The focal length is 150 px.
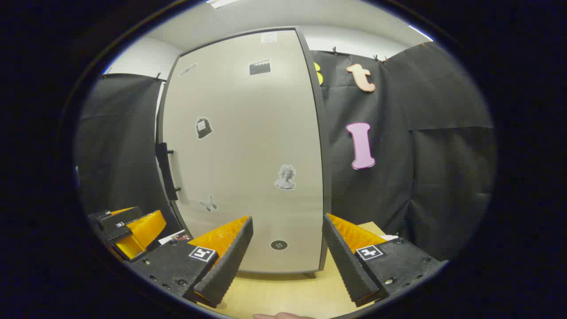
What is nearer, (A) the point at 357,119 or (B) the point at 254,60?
(B) the point at 254,60

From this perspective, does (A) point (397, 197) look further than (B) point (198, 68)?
Yes

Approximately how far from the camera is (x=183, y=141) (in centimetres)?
25.5

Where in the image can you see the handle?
(165, 170)

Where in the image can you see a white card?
(175, 237)

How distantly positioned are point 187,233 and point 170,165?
0.220m

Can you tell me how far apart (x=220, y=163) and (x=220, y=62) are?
276 mm

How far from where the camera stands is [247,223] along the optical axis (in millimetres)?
131

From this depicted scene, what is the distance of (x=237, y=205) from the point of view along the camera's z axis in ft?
0.902

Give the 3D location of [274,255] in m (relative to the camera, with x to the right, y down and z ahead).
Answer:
(-0.026, 0.278, 0.300)

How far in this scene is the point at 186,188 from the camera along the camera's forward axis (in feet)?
0.882

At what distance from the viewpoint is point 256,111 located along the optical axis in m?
0.249

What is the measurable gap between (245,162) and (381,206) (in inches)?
42.19

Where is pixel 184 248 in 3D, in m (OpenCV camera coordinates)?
(-0.067, 0.065, 0.060)

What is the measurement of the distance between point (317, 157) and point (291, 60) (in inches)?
9.52

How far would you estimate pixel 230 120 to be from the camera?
9.90 inches

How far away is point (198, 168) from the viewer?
26.3cm

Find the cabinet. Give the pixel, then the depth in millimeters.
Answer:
(248, 150), 259 millimeters

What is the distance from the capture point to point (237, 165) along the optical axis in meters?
0.263

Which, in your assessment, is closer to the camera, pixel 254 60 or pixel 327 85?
pixel 254 60
